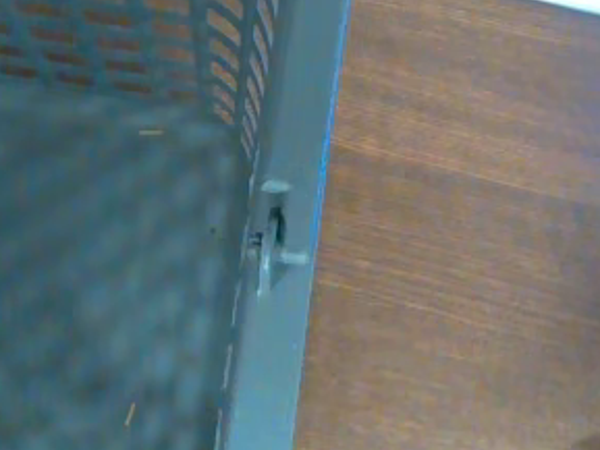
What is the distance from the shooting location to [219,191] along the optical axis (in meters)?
0.455

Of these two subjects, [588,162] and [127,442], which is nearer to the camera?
[127,442]

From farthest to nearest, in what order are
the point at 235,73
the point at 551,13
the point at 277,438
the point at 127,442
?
the point at 551,13, the point at 127,442, the point at 235,73, the point at 277,438

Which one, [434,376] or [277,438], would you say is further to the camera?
[434,376]

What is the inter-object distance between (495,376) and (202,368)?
197 mm

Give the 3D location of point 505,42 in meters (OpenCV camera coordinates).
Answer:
(0.155, -0.137, 0.507)

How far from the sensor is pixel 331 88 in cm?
18.8

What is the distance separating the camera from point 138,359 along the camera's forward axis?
43.5cm

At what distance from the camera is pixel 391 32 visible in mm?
508

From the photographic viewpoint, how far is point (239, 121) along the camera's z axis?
0.417 m

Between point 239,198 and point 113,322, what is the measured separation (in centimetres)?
11.5

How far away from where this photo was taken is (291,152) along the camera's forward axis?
182mm

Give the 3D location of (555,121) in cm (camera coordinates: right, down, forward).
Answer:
(18.9, -7.7, 49.3)

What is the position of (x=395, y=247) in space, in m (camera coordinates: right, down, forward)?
(0.067, 0.016, 0.470)

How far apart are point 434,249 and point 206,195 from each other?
0.529ft

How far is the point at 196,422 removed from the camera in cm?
42.9

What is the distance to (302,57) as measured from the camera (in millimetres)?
189

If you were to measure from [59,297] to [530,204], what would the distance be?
32.8 centimetres

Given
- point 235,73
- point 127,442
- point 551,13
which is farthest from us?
point 551,13

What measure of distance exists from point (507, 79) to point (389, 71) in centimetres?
8.9

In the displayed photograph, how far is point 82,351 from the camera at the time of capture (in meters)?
0.434

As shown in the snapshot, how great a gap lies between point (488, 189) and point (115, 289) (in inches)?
10.50
